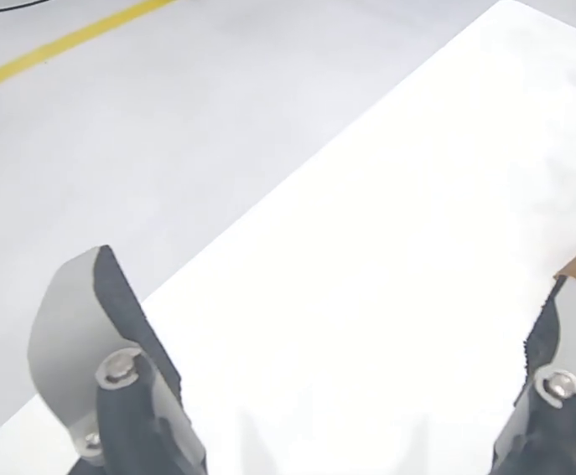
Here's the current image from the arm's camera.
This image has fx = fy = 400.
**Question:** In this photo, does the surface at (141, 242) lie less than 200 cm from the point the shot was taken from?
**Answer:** Yes

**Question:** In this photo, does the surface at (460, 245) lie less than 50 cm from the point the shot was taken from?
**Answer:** Yes

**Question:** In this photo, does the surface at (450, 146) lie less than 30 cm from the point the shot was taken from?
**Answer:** No

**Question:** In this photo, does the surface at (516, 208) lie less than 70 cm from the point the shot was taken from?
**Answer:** Yes

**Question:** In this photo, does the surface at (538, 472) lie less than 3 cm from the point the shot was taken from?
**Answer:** No

